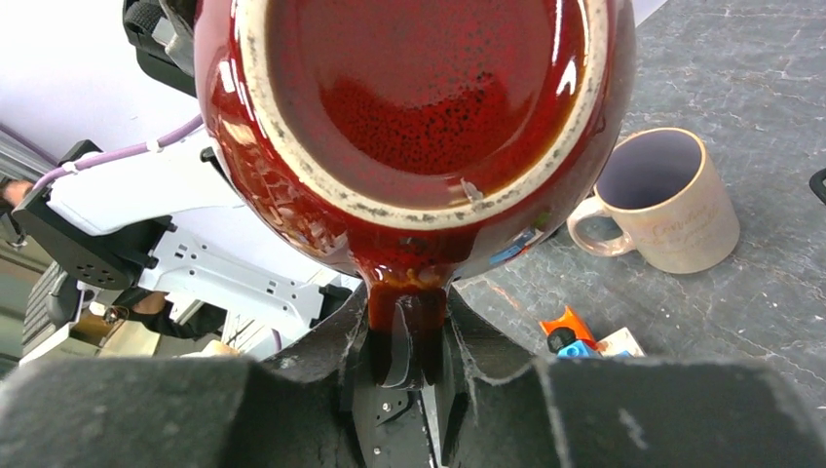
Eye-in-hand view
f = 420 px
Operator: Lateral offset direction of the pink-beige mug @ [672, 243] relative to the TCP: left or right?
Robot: Right.
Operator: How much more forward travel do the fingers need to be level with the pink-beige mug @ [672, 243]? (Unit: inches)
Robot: 5.4 in.
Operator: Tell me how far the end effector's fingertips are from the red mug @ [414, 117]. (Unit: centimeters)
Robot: 7.9 cm.
